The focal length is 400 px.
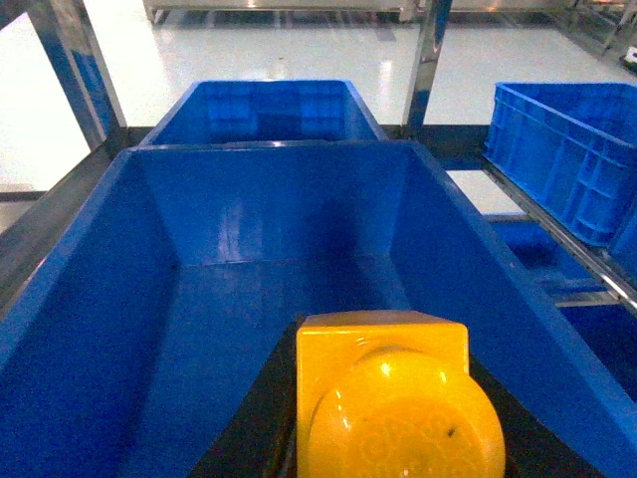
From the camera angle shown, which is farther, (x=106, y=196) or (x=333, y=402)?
(x=106, y=196)

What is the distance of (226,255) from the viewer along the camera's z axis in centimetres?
56.0

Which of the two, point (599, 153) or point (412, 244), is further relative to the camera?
point (599, 153)

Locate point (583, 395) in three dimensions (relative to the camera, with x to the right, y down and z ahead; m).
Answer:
(0.149, 0.085, 0.228)

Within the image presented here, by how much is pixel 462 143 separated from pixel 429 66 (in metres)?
0.222

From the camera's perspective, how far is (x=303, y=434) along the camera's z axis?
6.8 cm

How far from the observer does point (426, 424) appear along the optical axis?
0.201 ft

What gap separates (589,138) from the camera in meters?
0.612

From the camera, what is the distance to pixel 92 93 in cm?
80.0

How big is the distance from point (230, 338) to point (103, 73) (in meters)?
0.639

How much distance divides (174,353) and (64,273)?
0.600 feet

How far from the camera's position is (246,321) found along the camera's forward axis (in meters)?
0.485

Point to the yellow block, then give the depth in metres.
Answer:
(394, 398), 0.062 metres

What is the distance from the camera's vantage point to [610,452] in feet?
0.693

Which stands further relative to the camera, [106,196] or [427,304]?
[427,304]

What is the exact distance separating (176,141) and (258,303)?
1.053 ft

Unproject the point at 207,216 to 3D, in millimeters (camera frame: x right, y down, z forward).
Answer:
(-152, -41, 523)

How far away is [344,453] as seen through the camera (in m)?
0.060
